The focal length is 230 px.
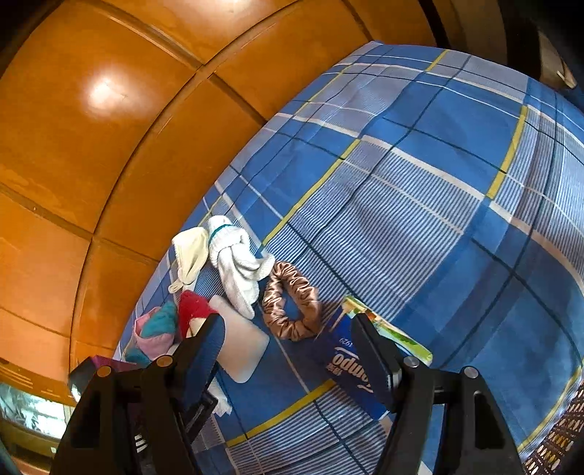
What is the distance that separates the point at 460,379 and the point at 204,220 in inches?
14.47

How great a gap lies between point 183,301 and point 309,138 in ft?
0.82

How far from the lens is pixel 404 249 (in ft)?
0.50

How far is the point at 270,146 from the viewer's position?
0.31 m

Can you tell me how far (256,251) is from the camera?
0.25 metres

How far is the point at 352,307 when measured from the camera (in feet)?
0.45

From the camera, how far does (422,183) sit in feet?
0.53

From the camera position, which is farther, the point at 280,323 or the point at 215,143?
the point at 215,143

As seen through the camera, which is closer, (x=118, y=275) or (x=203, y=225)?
(x=203, y=225)

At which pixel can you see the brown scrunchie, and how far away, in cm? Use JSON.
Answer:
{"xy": [292, 299], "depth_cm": 19.9}

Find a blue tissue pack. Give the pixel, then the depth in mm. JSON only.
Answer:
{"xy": [350, 361], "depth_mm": 122}

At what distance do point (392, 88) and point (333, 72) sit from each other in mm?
160

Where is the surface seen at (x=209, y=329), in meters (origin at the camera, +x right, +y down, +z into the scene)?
(-0.035, 0.033, 0.092)

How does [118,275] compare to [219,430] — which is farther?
[118,275]

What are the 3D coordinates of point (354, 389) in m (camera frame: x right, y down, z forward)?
(0.041, 0.081, 0.114)

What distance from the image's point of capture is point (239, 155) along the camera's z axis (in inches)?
14.38

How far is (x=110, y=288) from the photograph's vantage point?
41.6 cm

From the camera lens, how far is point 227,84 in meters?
0.30

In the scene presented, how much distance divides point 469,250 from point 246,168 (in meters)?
0.31
